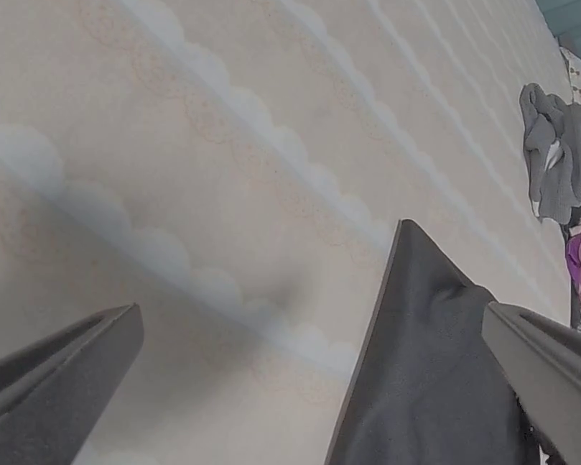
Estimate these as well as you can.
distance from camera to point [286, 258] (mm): 176
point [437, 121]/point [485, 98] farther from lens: point [485, 98]
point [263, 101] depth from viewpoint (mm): 171
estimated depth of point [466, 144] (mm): 321
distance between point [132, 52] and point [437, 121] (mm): 243
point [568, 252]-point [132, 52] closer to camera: point [132, 52]
